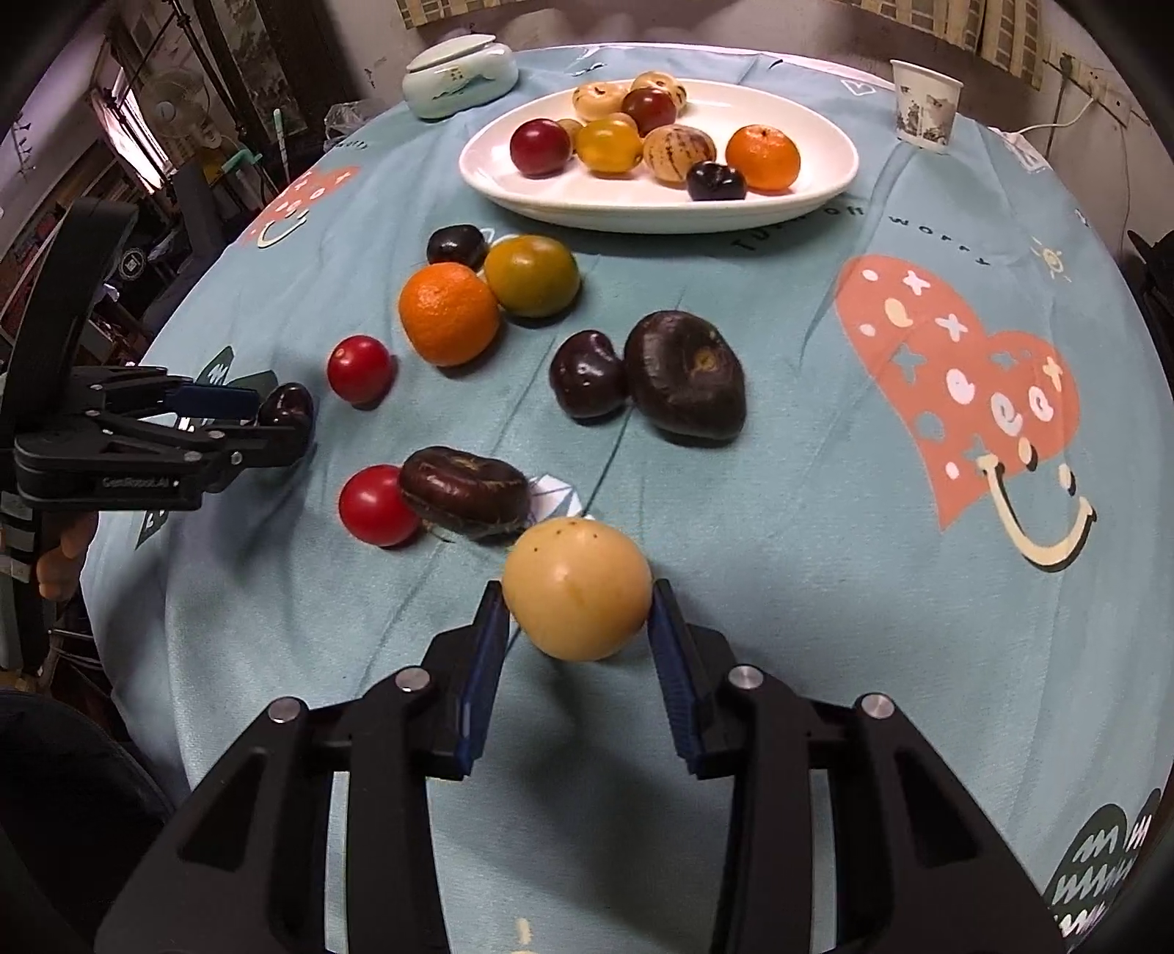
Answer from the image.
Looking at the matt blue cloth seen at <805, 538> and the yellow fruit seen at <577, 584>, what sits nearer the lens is the yellow fruit.
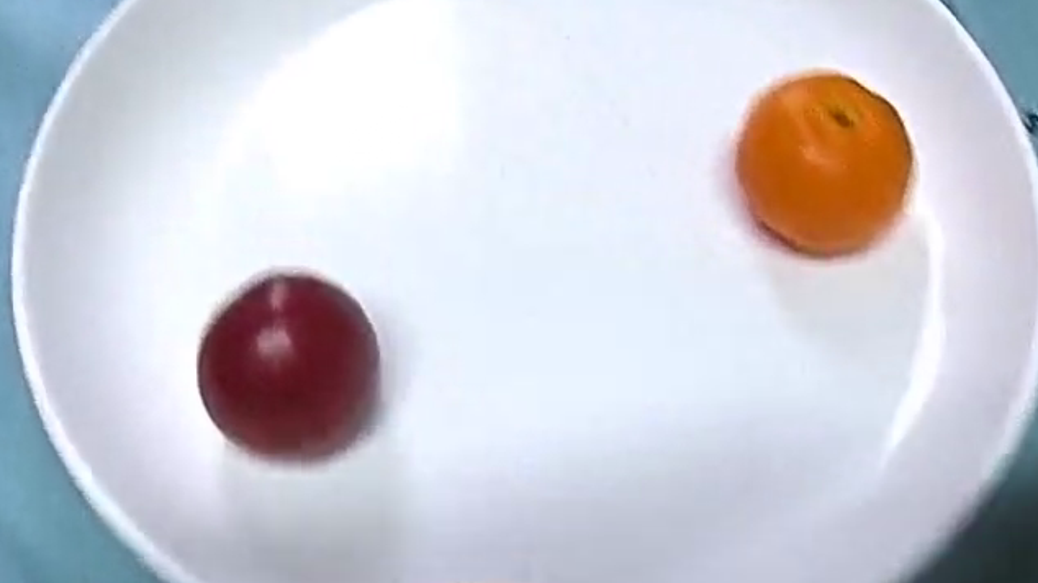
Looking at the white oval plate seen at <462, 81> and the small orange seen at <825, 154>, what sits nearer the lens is the small orange.
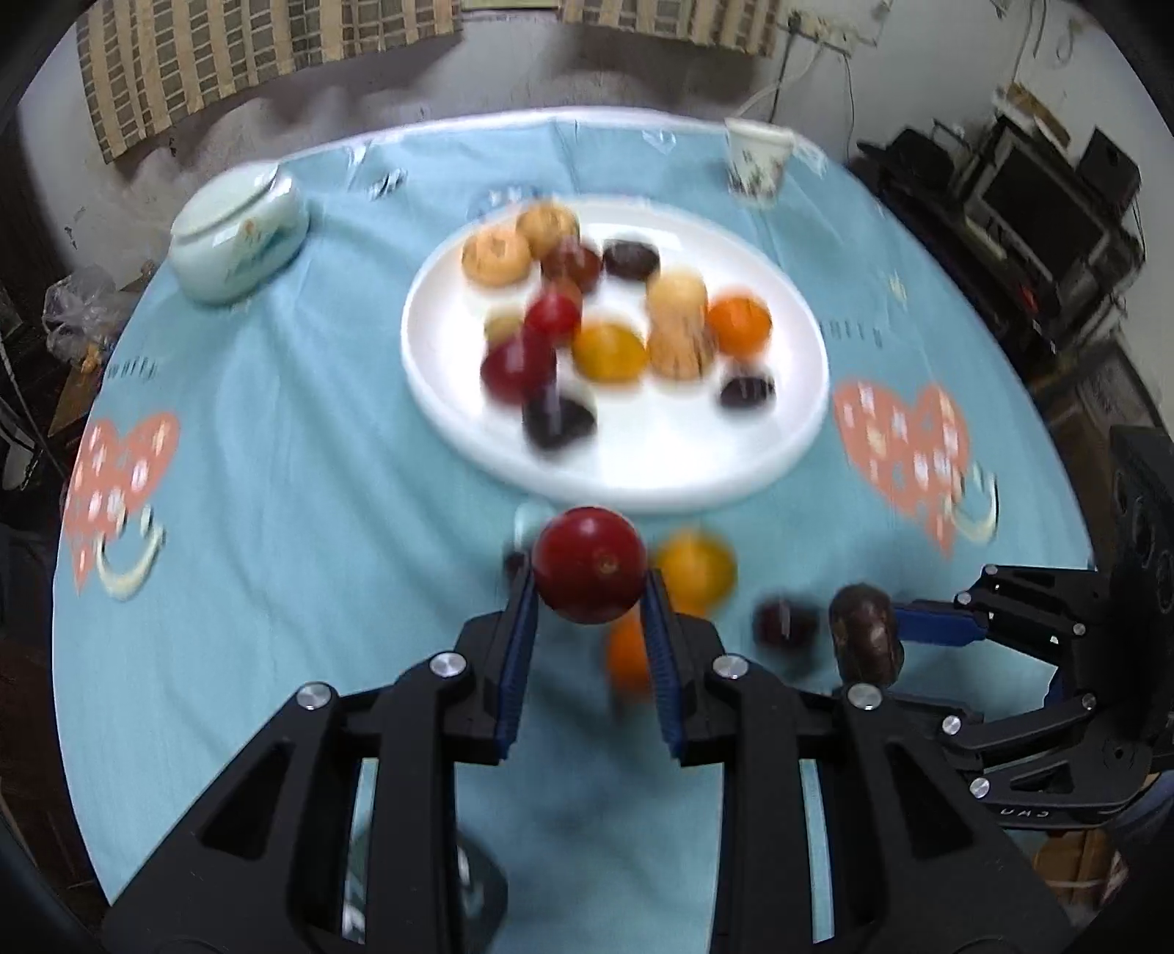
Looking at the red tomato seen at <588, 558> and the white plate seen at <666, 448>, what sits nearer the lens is the red tomato.
